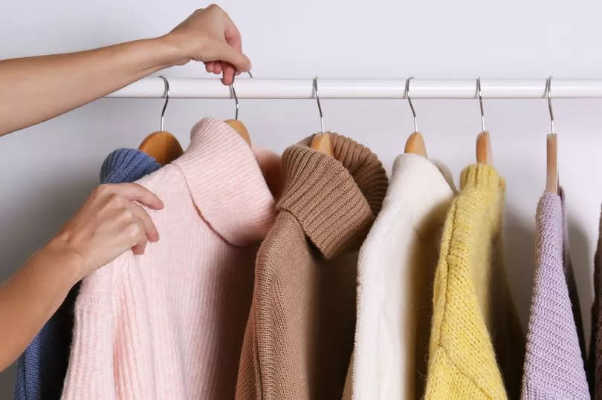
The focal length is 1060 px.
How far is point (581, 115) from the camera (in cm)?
167.9
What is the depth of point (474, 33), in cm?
168.9
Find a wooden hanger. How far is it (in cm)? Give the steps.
Location: (551, 149)
Edge pixels: (550, 76), (553, 192)
Span in pixels = √((553 − 550)² + (192 − 76)²) = 116 px
Real span ≈ 15.2 cm
Depth = focal length × real span / span in pixels = 1060 × 15.2 / 116 = 138.9 cm
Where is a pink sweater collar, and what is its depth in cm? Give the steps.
Location: (230, 182)
Edge pixels: (200, 121), (256, 241)
Span in pixels = √((256 − 200)² + (241 − 121)²) = 132 px
Real span ≈ 15.9 cm
Depth = focal length × real span / span in pixels = 1060 × 15.9 / 132 = 127.7 cm
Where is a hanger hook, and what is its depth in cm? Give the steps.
Location: (550, 101)
Edge pixels: (548, 77), (552, 133)
Span in pixels = √((552 − 548)² + (133 − 77)²) = 56 px
Real span ≈ 7.4 cm
Depth = focal length × real span / span in pixels = 1060 × 7.4 / 56 = 140.1 cm
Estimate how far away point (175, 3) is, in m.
1.693
